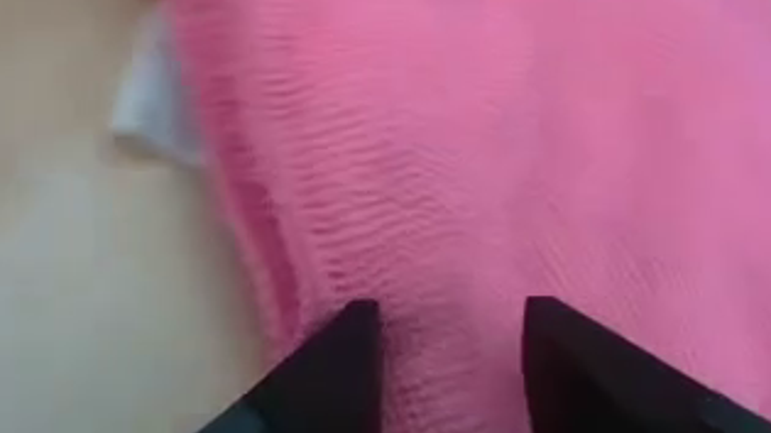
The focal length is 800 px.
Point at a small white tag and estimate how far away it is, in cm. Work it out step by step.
Location: (148, 116)
Edge pixels: (114, 106), (183, 87)
Span in pixels = sqrt((183 - 114)**2 + (106 - 87)**2) = 72 px
Physical span ~ 1.1 cm
Depth = focal length * physical span / span in pixels = 800 * 1.1 / 72 = 12.2 cm
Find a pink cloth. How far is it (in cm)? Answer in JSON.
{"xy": [515, 67], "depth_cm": 14.6}
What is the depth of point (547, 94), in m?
0.146
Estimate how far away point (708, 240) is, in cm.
14.9
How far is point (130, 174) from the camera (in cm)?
11.2
